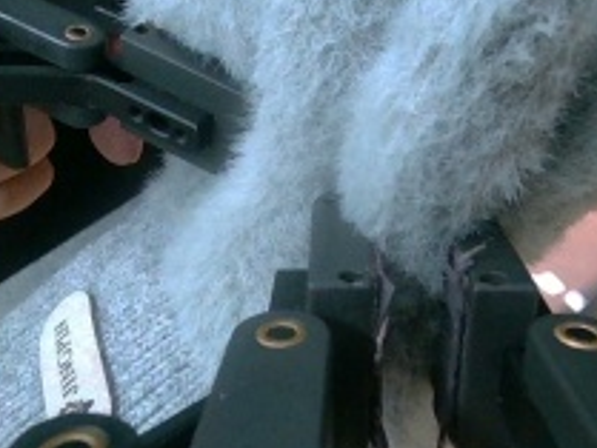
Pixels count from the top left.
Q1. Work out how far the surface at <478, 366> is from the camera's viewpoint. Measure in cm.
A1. Depth: 7.7 cm.

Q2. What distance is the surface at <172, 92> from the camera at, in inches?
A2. 5.1 in, roughly.

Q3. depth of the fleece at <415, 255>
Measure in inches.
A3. 3.5 in.

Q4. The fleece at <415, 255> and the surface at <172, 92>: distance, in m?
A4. Close to 0.068 m.

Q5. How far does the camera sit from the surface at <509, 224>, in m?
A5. It's about 0.090 m away.

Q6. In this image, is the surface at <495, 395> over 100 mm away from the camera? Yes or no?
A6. no

